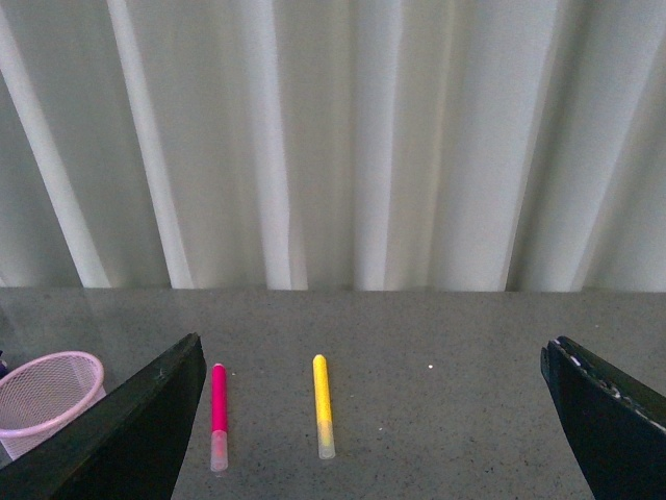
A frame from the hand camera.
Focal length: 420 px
The yellow marker lies roughly 14.9 in from the fingertips.
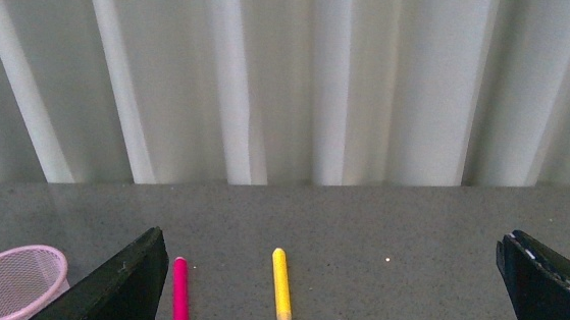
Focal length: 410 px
The yellow marker lies roughly 14.7 in from the fingertips.
